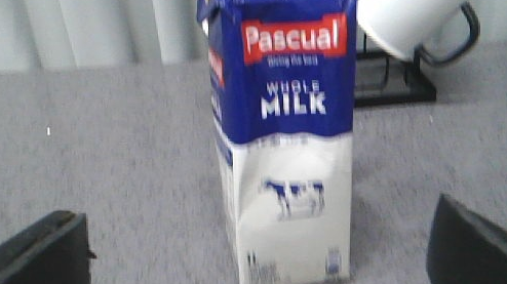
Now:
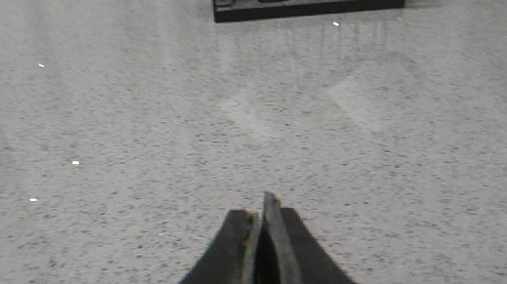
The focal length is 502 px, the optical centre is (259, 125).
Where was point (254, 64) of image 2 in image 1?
hidden
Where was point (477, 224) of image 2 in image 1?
out of view
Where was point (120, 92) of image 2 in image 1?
[124, 228]
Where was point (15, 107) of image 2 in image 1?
hidden
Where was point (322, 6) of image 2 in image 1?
hidden
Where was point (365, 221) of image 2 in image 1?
out of view
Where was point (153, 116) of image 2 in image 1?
[159, 269]
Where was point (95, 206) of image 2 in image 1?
out of view
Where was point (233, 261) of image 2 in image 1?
on the gripper
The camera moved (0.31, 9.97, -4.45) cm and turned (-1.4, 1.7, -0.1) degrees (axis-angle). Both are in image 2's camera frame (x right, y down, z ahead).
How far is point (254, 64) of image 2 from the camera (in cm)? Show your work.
In image 1: hidden, so can't triangulate
Depth ≈ 47.9 cm
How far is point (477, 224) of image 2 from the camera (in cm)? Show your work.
In image 1: out of view, so can't triangulate
Depth ≈ 27.7 cm
